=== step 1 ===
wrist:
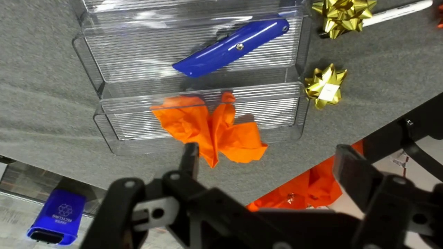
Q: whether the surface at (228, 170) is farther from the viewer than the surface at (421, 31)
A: yes
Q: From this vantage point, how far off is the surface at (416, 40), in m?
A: Roughly 0.352 meters from the viewpoint.
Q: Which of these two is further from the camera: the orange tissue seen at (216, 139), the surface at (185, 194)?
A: The orange tissue seen at (216, 139) lies farther out.
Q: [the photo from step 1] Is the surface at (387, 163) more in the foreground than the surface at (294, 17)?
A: no
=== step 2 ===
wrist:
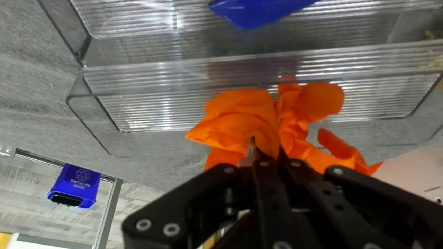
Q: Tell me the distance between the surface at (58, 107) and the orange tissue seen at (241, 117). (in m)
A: Looks like 0.263 meters.
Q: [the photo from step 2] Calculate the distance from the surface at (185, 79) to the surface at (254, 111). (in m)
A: 0.066 meters or so.
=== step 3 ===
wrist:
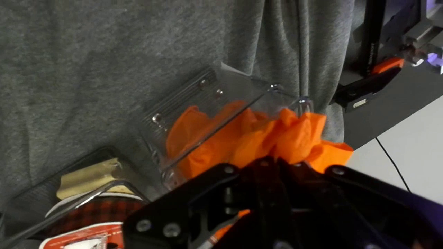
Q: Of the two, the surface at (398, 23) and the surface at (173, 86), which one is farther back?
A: I think the surface at (398, 23).
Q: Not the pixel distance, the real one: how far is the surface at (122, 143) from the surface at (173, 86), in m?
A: About 0.069 meters, straight-line.
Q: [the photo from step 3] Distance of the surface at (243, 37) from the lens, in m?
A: 0.209 meters or so.
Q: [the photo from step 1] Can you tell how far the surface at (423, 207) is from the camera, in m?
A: It's 0.111 meters away.
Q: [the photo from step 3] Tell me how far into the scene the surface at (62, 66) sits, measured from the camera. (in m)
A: It's 0.172 meters away.
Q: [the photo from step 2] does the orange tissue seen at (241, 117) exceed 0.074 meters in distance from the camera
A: yes
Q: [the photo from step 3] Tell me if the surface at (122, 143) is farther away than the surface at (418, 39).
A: no
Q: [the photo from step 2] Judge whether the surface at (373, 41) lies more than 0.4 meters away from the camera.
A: no
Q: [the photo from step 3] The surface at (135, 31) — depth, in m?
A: About 0.178 meters from the camera.
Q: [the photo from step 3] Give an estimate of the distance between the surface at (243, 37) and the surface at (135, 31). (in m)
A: My estimate is 0.085 meters.
